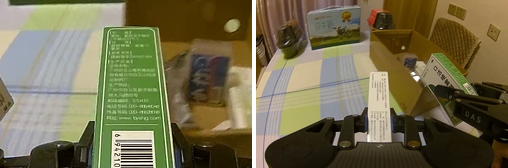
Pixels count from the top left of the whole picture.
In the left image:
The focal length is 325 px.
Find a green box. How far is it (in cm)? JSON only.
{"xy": [134, 122], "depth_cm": 10.8}
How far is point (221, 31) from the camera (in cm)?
54.3
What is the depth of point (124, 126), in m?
0.11
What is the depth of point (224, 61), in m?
0.38
